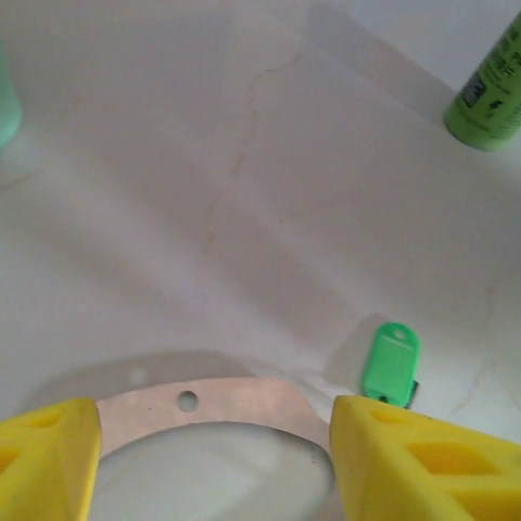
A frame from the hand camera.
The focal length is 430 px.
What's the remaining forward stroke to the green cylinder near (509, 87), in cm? 21.8 centimeters
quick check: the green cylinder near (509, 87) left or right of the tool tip Right
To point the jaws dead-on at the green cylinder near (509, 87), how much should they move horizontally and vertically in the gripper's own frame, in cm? 18.6 centimeters to the right / 5.5 centimeters up
